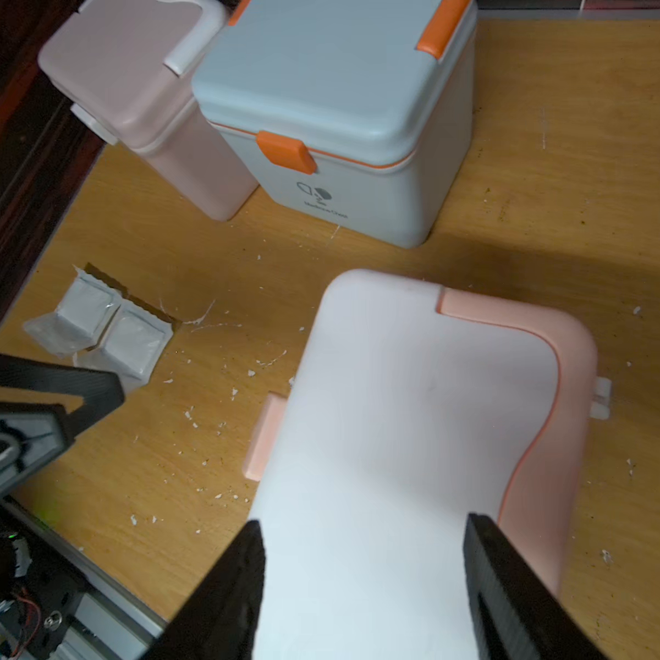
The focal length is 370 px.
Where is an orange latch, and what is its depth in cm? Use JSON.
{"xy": [283, 149], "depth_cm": 29.7}
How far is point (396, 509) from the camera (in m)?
0.175
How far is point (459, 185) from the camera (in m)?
0.396
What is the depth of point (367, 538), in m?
0.175
